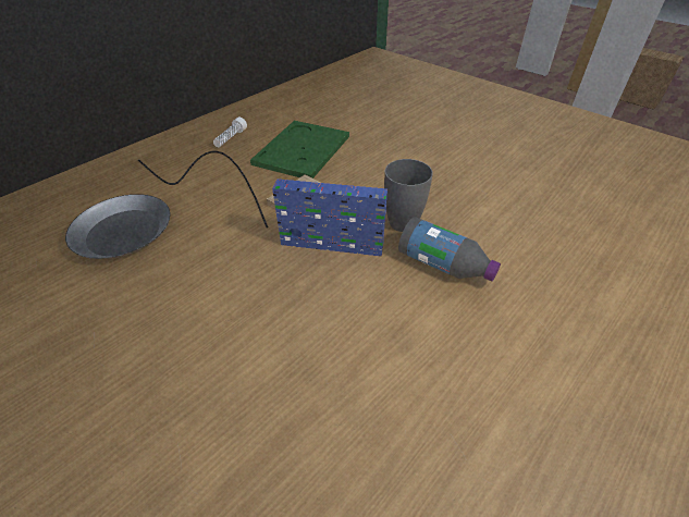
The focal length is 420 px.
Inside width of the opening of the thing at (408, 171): 7.4 centimeters
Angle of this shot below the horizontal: 45°
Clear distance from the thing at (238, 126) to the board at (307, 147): 9.0 centimeters
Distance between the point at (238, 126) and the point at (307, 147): 18.6 centimeters
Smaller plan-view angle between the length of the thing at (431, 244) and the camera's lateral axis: 35°
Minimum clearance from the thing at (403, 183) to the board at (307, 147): 18.7 centimeters
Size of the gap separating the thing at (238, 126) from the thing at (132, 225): 21.6 centimeters
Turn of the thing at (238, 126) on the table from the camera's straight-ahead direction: 23°
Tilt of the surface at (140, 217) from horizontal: 0°
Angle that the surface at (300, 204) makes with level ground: 90°
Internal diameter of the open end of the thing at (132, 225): 16.9 centimeters
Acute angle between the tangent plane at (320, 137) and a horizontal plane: 0°
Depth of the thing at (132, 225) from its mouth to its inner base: 1.9 centimeters
